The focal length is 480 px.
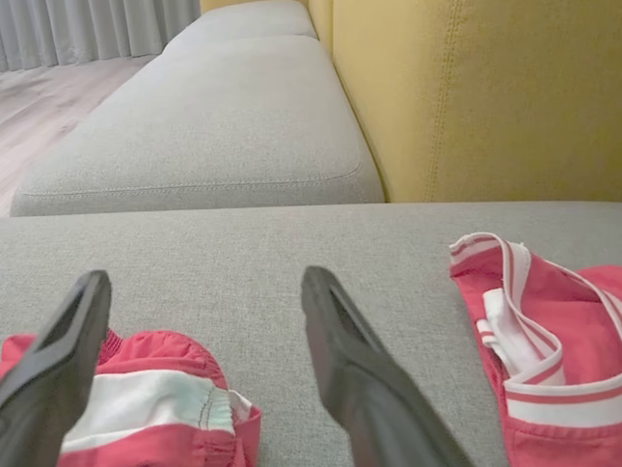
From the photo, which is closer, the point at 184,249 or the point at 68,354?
the point at 68,354

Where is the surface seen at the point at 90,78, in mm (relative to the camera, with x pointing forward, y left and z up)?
(3025, 1486, 1068)

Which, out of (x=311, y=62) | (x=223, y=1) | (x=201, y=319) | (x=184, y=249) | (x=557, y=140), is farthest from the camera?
(x=223, y=1)

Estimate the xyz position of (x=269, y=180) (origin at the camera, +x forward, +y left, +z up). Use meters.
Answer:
(0.652, 0.057, 0.071)

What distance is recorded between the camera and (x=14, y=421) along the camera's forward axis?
62mm

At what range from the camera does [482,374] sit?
0.966 ft

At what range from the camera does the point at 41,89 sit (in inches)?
110.77

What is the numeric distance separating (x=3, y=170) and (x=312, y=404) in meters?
1.83

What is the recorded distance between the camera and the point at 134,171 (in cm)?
66.2

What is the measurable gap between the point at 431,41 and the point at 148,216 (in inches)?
14.37

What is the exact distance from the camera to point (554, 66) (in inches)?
21.27

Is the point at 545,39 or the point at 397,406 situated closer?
the point at 397,406

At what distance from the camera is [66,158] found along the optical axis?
0.69m

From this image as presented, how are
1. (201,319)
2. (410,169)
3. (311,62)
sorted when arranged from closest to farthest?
(201,319) → (410,169) → (311,62)

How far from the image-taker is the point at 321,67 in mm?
1174

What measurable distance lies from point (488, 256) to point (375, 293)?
0.244ft

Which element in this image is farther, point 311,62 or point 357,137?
point 311,62

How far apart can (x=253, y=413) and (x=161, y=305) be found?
0.13 metres

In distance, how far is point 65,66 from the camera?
138.05 inches

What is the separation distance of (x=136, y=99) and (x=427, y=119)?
60.0cm

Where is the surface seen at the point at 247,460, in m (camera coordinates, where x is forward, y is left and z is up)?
(0.225, 0.030, -0.110)

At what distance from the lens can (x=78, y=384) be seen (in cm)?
7.7

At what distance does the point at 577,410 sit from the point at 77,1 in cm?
413.6
